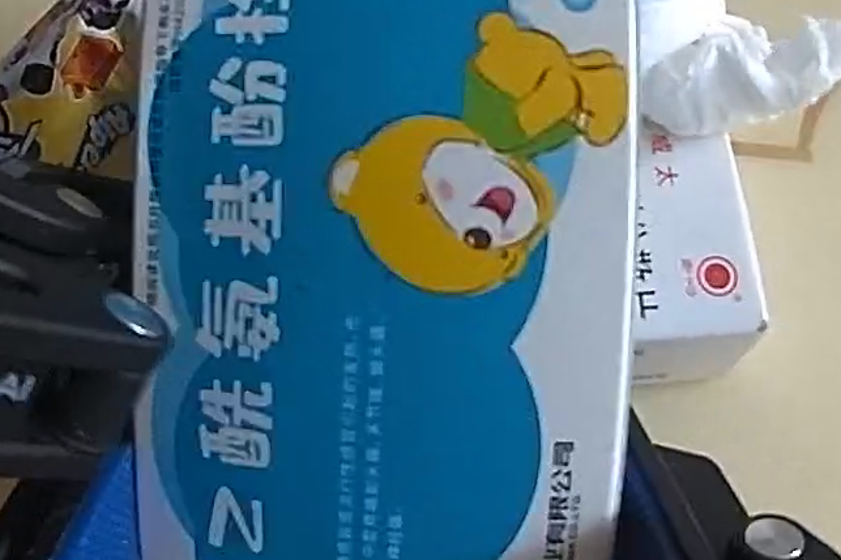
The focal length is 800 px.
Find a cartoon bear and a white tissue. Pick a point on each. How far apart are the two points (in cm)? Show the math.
Cartoon bear: pixel (448, 199), depth ≈ 8.6 cm
White tissue: pixel (717, 75), depth ≈ 10.5 cm
Difference across the image ≈ 4.4 cm
Depth difference = 10.5 − 8.6 = 1.9 cm
Total distance = √(difference across the image² + depth difference²) = √(4.4² + 1.9²) = 4.8 cm
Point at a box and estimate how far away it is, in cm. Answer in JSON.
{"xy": [383, 216], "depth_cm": 8.8}
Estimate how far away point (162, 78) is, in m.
0.095
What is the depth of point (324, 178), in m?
0.089
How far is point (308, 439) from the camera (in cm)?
8.7
